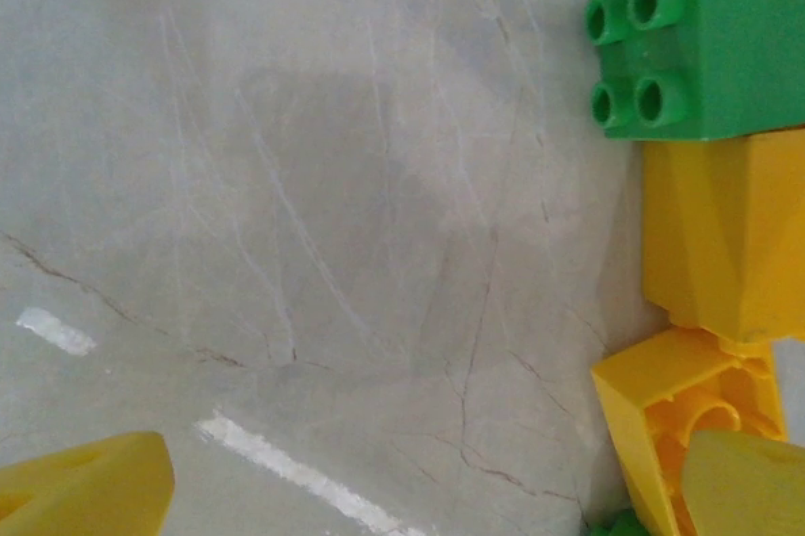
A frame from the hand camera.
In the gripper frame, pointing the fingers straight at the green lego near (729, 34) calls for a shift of 0.047 m right and 0.068 m up.
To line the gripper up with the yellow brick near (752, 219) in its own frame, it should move 0.056 m right and 0.038 m up.
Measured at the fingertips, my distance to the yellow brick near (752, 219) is 0.070 m.
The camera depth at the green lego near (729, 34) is 0.082 m.
